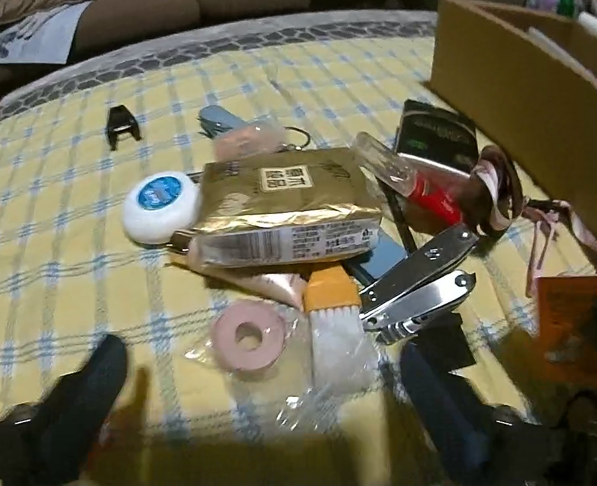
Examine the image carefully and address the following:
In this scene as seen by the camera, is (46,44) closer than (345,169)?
No

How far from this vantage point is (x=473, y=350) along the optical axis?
0.457 ft

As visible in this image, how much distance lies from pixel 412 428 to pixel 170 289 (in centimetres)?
11.9

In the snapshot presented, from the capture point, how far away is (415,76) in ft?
0.985

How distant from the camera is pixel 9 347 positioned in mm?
131

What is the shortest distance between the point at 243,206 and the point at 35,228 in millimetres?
145

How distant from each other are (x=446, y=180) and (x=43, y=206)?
9.53 inches

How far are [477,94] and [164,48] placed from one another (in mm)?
332

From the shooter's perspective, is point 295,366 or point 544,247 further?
point 544,247

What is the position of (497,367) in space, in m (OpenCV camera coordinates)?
(0.088, 0.053, 0.134)

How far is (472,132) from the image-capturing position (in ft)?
0.664

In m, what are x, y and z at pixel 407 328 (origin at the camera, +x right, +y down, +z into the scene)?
(0.046, 0.035, 0.145)

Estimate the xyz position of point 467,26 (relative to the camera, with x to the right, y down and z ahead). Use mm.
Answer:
(128, -155, 208)

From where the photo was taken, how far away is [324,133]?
23.1 centimetres

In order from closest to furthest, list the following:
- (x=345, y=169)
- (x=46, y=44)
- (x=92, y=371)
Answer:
(x=92, y=371), (x=345, y=169), (x=46, y=44)

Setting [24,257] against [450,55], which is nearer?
[24,257]

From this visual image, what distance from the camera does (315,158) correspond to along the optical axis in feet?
0.538

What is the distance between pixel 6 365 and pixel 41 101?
0.303 metres

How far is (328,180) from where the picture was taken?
151 millimetres

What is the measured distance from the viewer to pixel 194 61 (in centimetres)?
31.4

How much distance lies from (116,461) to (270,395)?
6.6cm

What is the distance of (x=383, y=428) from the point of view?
0.120 meters

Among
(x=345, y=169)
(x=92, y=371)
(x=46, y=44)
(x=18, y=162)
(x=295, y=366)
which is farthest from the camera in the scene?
(x=46, y=44)
